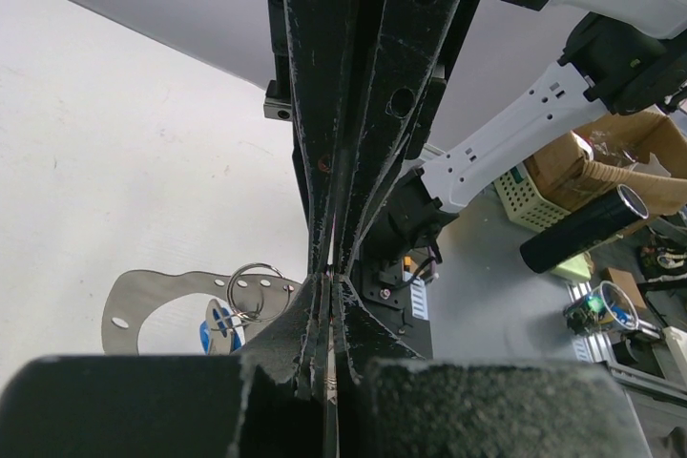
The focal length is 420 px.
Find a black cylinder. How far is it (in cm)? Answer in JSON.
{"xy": [614, 210], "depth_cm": 67.7}
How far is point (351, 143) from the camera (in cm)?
14.5
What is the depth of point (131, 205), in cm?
46.5
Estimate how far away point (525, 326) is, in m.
0.705
